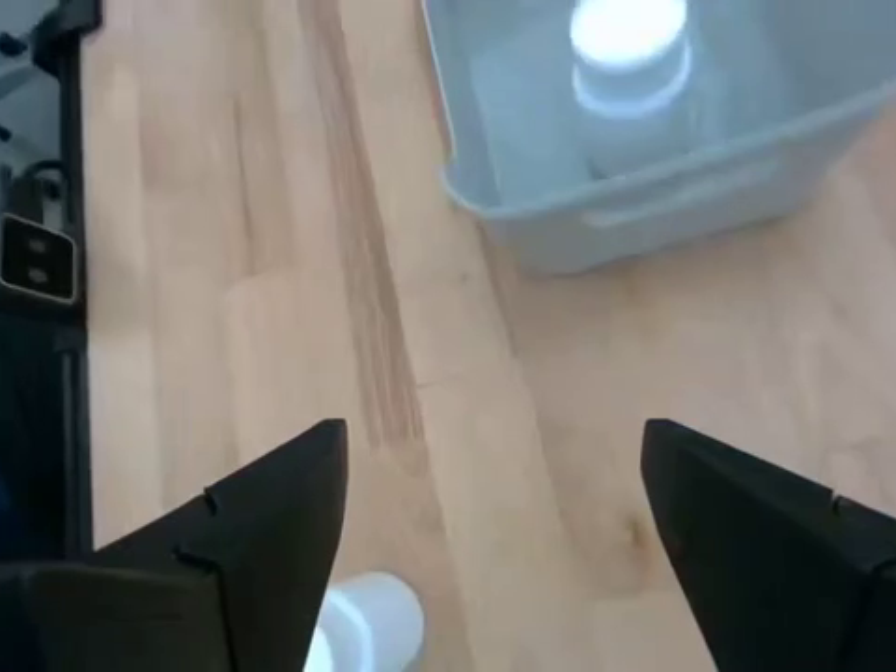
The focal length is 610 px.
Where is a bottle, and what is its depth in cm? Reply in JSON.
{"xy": [631, 49], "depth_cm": 18.4}
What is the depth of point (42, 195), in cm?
35.1
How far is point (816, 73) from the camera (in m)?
0.238
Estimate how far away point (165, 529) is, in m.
0.066
